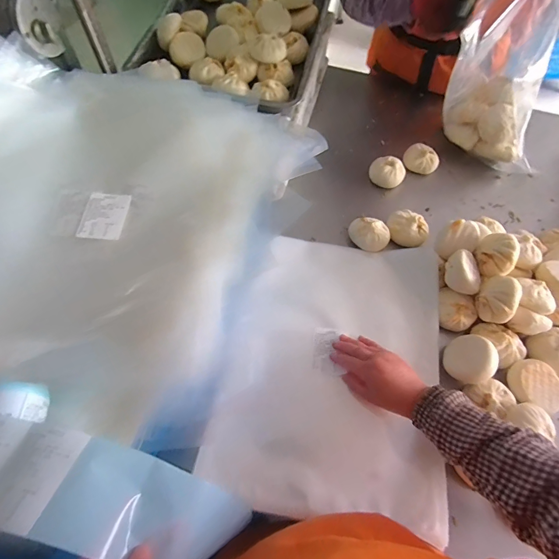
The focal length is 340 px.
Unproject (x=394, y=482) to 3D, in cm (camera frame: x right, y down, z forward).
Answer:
(16.5, 29.0, 48.5)

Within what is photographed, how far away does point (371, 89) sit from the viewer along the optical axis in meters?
0.96

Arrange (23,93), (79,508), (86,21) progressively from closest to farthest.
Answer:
1. (79,508)
2. (23,93)
3. (86,21)

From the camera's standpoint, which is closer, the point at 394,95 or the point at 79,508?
the point at 79,508

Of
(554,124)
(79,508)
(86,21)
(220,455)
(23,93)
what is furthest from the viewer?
(554,124)

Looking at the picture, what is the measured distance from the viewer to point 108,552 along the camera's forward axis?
271 mm

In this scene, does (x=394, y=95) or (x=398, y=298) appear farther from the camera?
(x=394, y=95)

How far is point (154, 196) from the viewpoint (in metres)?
0.52

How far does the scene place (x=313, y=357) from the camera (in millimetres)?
568

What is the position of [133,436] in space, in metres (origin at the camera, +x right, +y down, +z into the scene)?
(-0.155, 0.166, 0.360)

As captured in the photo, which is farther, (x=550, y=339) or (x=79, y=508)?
(x=550, y=339)

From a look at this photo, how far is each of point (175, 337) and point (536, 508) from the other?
0.44 metres

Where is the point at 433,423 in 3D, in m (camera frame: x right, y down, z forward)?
(0.197, 0.185, 0.434)

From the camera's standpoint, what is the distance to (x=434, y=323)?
0.58m

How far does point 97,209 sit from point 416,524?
629 millimetres

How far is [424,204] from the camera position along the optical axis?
762 mm

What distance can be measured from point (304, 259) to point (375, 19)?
0.50m

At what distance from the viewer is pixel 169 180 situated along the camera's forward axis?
532 mm

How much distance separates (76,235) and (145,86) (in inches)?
13.10

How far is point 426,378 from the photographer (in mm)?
540

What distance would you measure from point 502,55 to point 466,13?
47.1cm

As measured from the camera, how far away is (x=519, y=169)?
0.80 m

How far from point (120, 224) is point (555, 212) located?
88.9 cm
